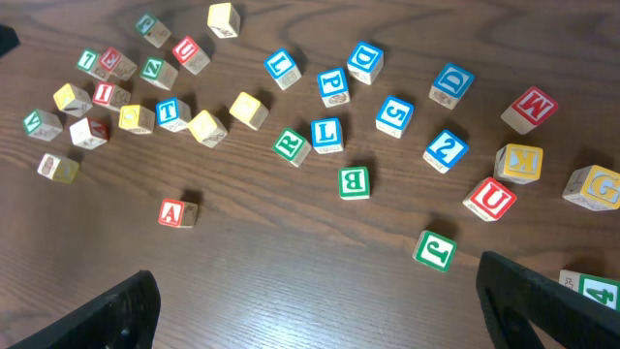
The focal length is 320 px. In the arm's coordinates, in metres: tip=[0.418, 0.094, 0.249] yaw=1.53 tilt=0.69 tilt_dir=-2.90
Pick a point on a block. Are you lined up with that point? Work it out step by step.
Block: at (593, 185)
Going straight down, the gripper lands at: (360, 259)
Gap right in the picture ≈ 0.207 m
Gap up in the picture ≈ 0.068 m
Picture right, in the arm's axes = (cos(yaw), sin(yaw)) = (cos(1.53), sin(1.53)) = (0.041, 0.999)
Picture up, in the arm's axes = (-sin(yaw), cos(yaw)) = (-0.999, 0.041)
Move = gap right × picture right + gap up × picture up = 0.207 × (0.041, 0.999) + 0.068 × (-0.999, 0.041) = (-0.059, 0.210) m
Goal = tip + move = (0.418, 0.094) + (-0.059, 0.210) = (0.359, 0.304) m
Distance to move = √((-0.059)² + 0.210²) = 0.218 m
Lined up (within 0.02 m)? 0.218 ≥ 0.02, so no
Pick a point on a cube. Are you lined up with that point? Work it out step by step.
Cube: at (489, 200)
Going straight down, the gripper lands at: (360, 259)
Gap right in the picture ≈ 0.124 m
Gap up in the picture ≈ 0.056 m
Picture right, in the arm's axes = (cos(yaw), sin(yaw)) = (cos(1.53), sin(1.53)) = (0.041, 0.999)
Picture up, in the arm's axes = (-sin(yaw), cos(yaw)) = (-0.999, 0.041)
Move = gap right × picture right + gap up × picture up = 0.124 × (0.041, 0.999) + 0.056 × (-0.999, 0.041) = (-0.051, 0.126) m
Goal = tip + move = (0.418, 0.094) + (-0.051, 0.126) = (0.367, 0.220) m
Distance to move = √((-0.051)² + 0.126²) = 0.136 m
Lined up (within 0.02 m)? 0.136 ≥ 0.02, so no
